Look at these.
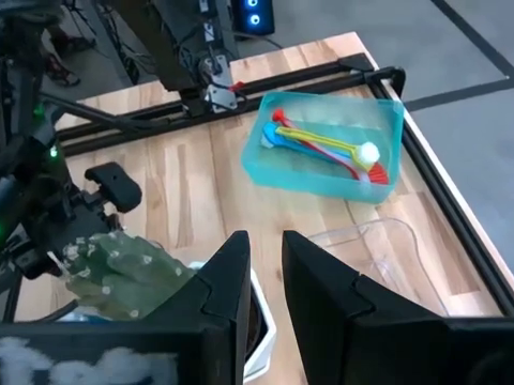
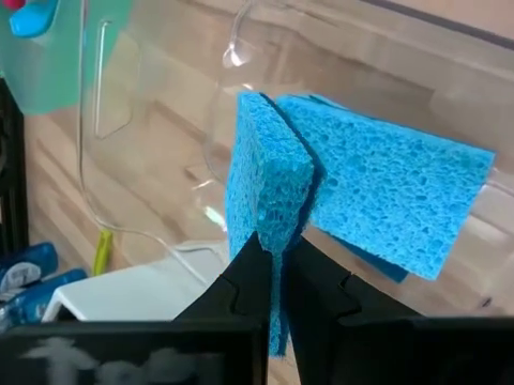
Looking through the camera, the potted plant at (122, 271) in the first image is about 20.7 cm away.
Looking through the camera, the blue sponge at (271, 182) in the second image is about 9.0 cm away.
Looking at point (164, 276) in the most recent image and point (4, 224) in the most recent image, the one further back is point (4, 224) in the most recent image.
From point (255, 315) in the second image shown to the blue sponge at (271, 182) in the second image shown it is 3.9 cm.
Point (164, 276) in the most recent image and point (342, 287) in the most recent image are 20.7 cm apart.
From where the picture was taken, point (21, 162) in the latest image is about 56.5 cm away.
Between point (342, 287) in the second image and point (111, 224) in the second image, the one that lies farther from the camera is point (111, 224) in the second image.
